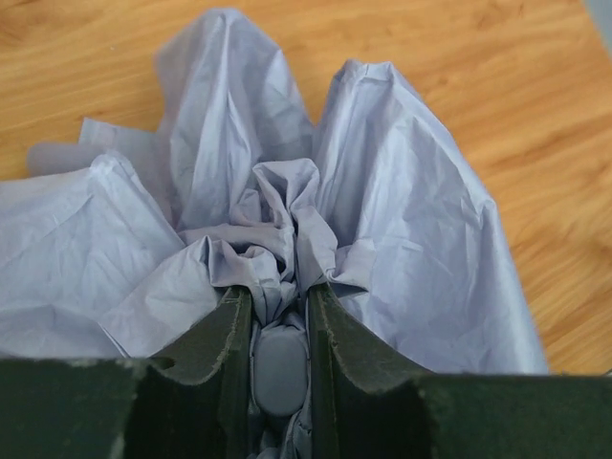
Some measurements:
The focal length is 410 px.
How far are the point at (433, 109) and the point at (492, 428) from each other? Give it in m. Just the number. 0.475
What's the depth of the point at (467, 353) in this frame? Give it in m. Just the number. 0.200
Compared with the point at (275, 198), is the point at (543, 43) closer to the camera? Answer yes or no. No.
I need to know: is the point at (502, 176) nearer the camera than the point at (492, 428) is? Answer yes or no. No.
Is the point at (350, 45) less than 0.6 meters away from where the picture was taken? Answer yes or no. Yes.
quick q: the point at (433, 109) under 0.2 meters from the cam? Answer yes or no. No.
